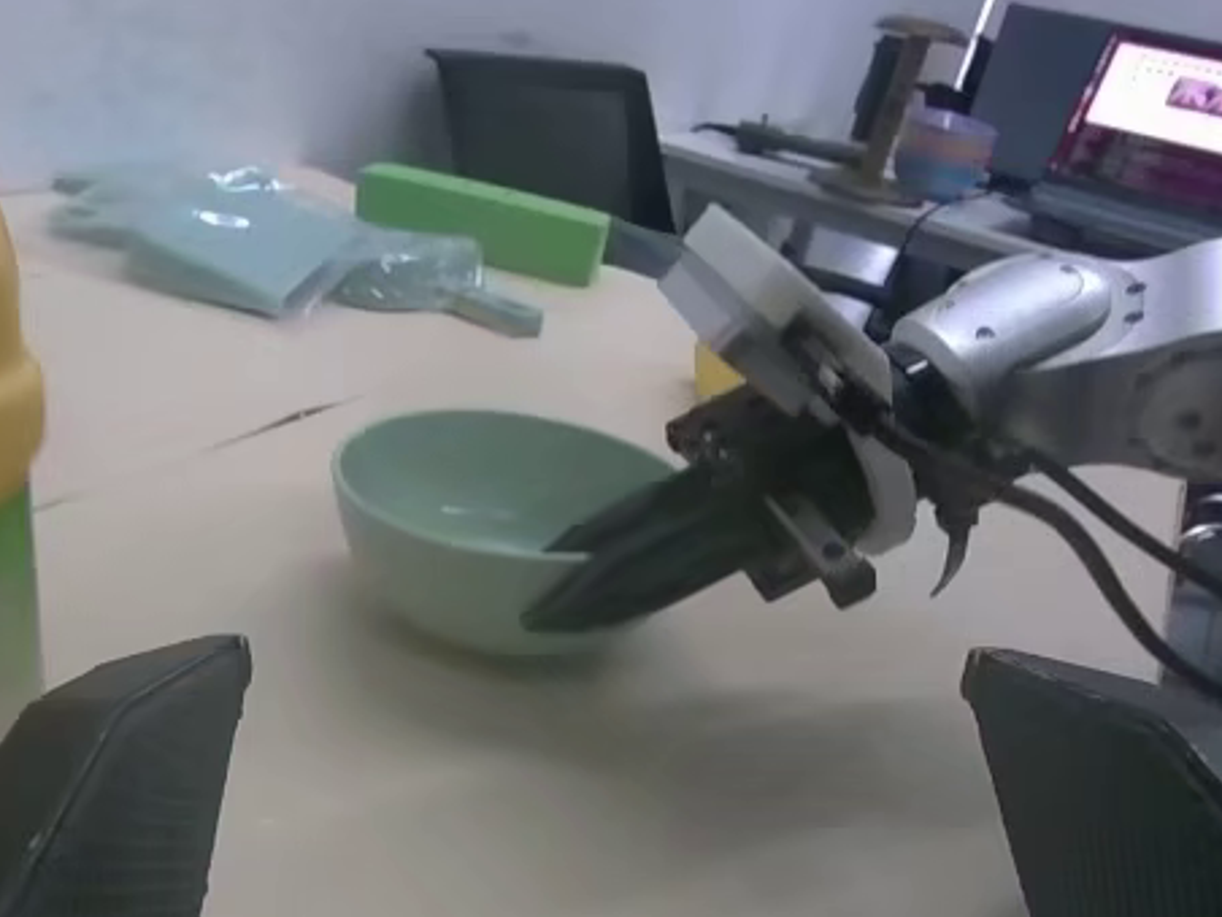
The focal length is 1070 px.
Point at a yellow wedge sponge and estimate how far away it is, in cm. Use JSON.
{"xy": [528, 233], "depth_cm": 79.5}
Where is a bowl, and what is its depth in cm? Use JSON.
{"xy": [458, 496], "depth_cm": 40.7}
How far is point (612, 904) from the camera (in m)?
0.274
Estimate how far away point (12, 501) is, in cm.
11.4
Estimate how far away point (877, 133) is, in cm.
145.8
